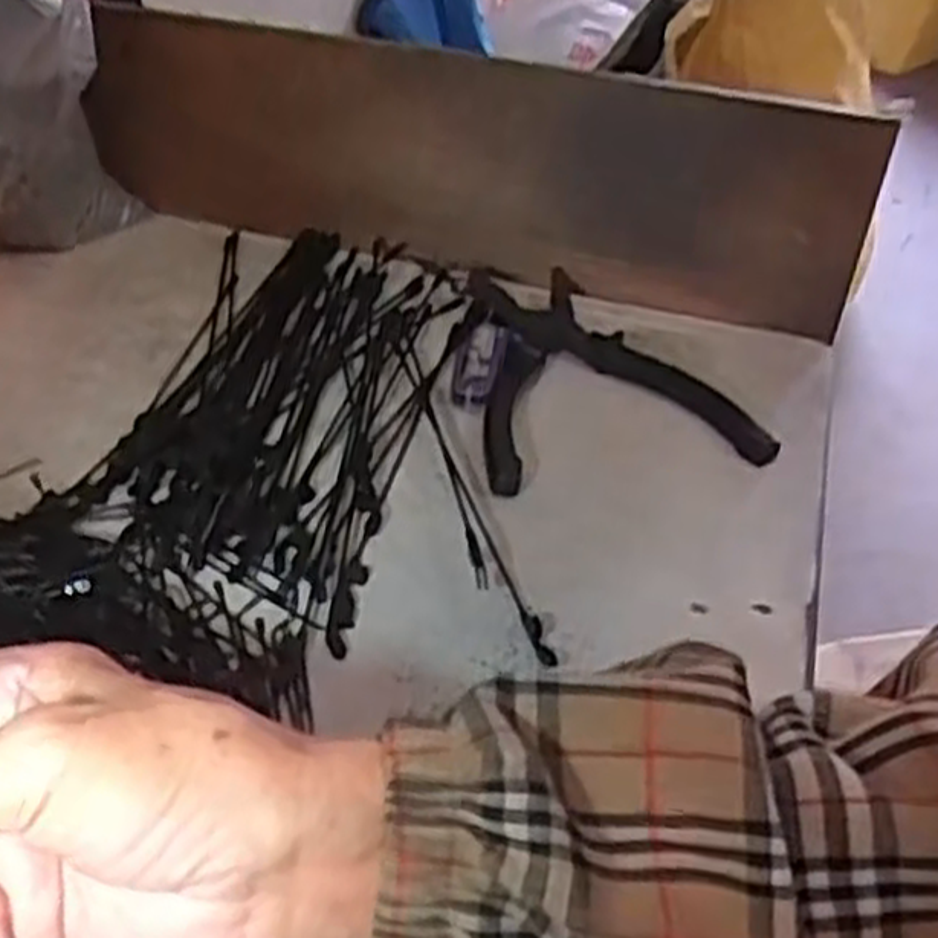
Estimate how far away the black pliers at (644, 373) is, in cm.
54.6
